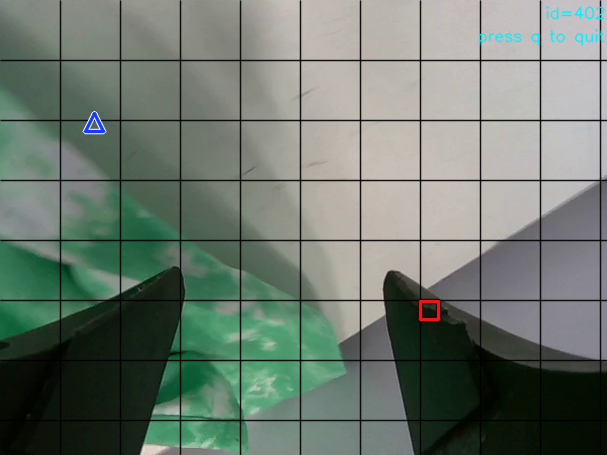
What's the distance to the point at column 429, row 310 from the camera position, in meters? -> 0.103
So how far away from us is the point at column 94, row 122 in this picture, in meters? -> 0.201
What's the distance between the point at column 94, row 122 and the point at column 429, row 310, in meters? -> 0.188
